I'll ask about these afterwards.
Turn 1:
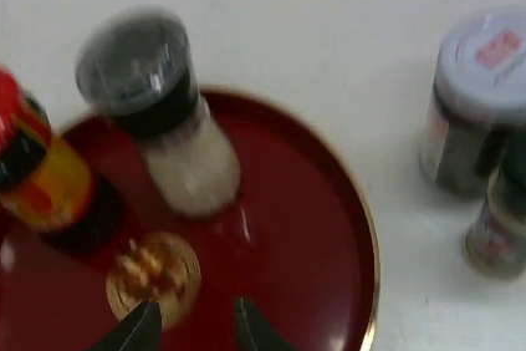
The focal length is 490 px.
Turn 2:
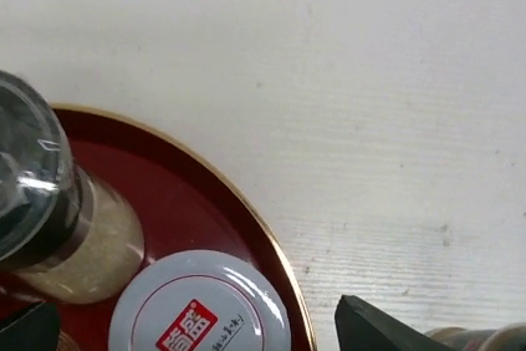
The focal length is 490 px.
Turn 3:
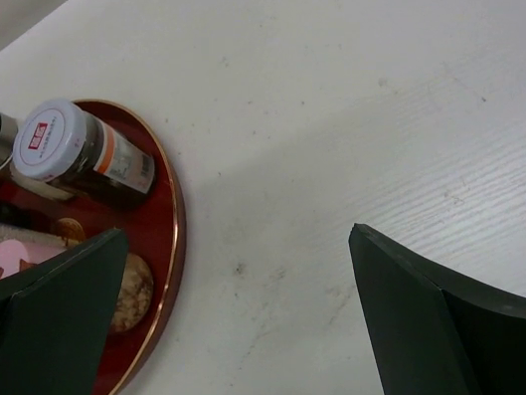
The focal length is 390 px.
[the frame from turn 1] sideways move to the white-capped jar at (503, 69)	right by 147mm
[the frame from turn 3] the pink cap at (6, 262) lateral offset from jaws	left by 141mm
